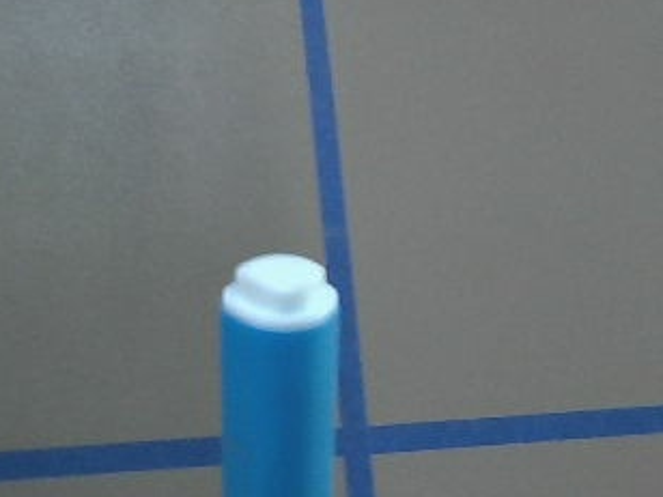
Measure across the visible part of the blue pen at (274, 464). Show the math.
Actual span ≈ 1.5 cm
Opposite edges: (222, 464), (332, 464)
Span in pixels = 332 − 222 = 110 px
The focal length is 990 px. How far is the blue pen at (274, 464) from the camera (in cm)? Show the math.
Depth = focal length × actual span ÷ span in pixels = 990 × 1.5 ÷ 110 = 13.5 cm
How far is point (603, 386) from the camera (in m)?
0.379
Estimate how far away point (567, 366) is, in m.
0.381
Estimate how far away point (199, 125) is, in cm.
39.9
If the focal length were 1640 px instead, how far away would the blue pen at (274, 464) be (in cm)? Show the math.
Depth = focal length × actual span ÷ span in pixels = 1640 × 1.5 ÷ 110 = 22.4 cm
